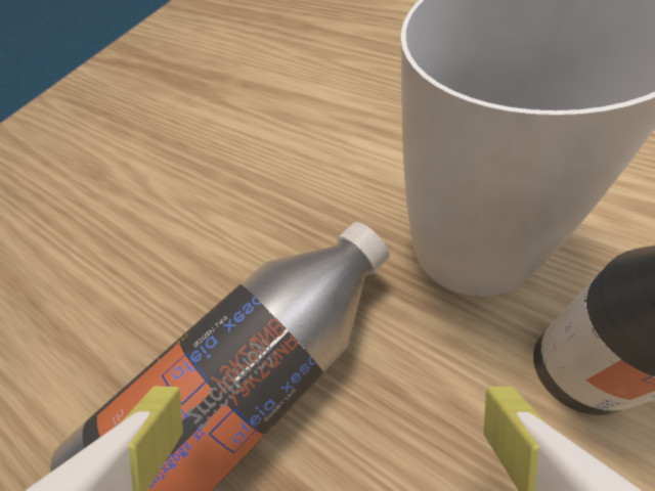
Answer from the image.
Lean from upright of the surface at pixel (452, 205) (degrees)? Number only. 2
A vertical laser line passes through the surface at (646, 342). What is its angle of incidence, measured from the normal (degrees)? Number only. 65
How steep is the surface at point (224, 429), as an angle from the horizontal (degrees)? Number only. 51
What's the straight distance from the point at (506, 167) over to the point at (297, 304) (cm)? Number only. 10.5
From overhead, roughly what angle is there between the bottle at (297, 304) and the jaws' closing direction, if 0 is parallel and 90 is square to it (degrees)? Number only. 45
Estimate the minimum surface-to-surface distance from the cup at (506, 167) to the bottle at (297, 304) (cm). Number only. 1.8
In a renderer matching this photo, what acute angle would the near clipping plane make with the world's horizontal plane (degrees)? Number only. 34
